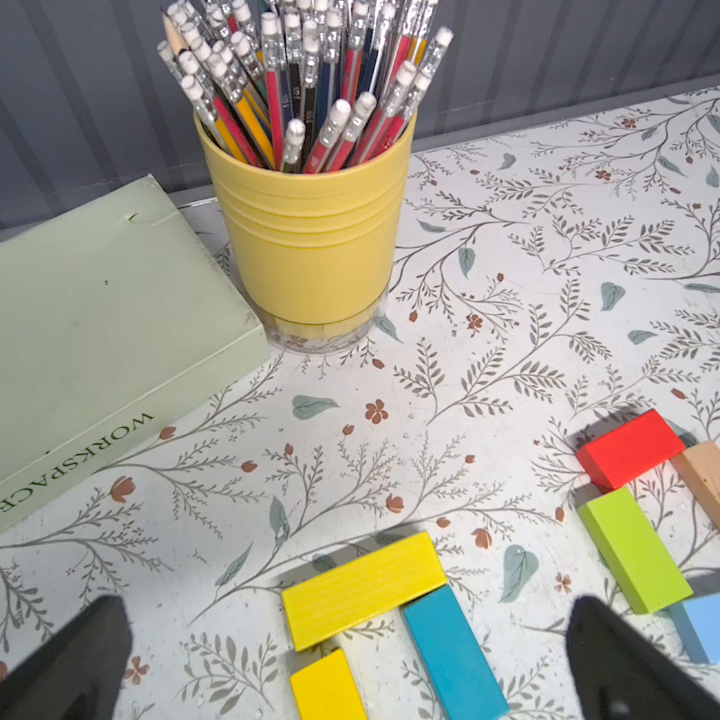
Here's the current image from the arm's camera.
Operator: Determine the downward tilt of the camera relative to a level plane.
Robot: Around 59°
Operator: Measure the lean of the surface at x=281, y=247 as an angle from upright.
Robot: Around 3°
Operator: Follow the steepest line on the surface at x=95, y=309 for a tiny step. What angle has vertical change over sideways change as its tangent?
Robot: Around 1°
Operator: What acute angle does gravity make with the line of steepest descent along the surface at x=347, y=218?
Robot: Around 3°
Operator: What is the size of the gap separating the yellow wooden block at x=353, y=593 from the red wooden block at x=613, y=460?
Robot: Around 11.4 centimeters
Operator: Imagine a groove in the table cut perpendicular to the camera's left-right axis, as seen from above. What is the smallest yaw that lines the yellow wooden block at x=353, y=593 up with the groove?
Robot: Around 66°
